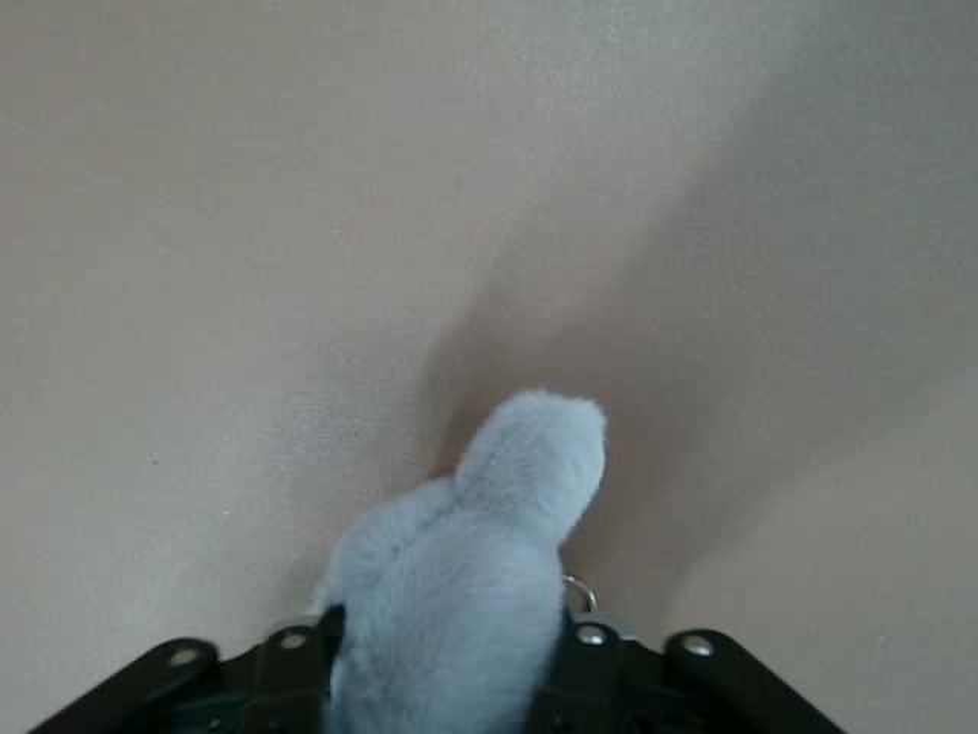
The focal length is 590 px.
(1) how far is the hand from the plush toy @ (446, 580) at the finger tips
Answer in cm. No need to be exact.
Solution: 5 cm.
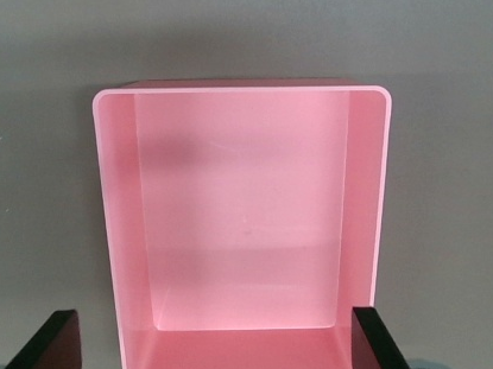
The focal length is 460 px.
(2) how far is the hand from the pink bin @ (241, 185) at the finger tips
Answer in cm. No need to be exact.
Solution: 33 cm.
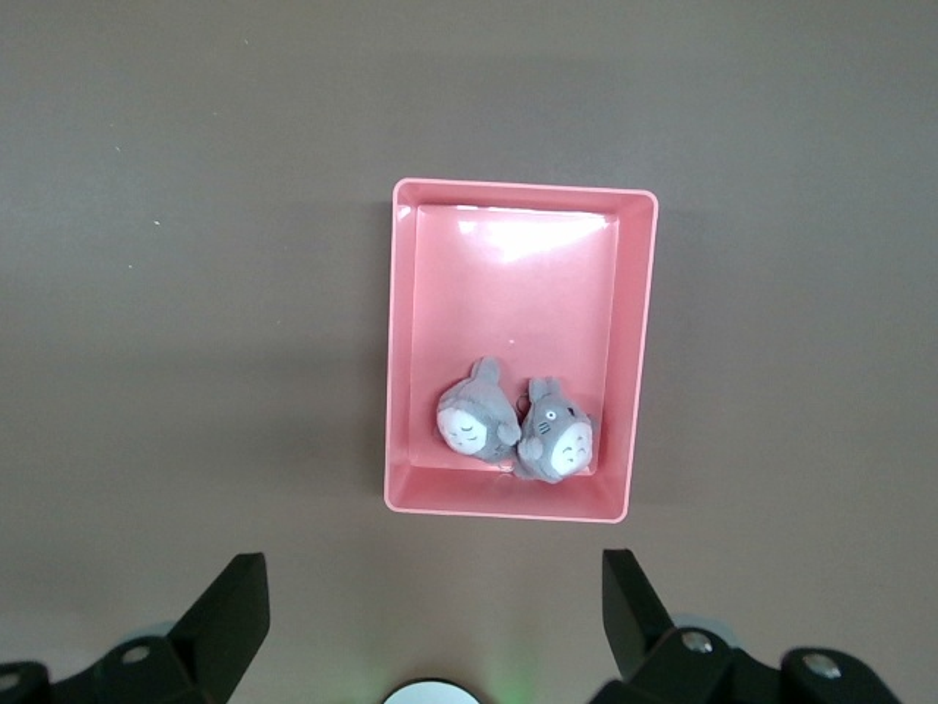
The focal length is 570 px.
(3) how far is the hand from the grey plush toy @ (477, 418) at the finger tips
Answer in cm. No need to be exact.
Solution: 41 cm.
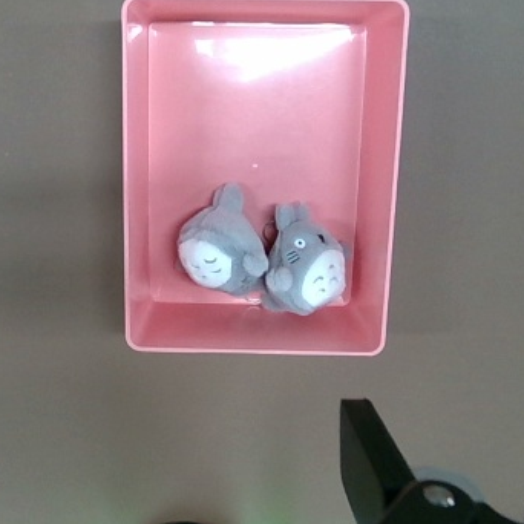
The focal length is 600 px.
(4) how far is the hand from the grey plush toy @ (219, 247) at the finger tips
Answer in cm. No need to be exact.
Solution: 40 cm.
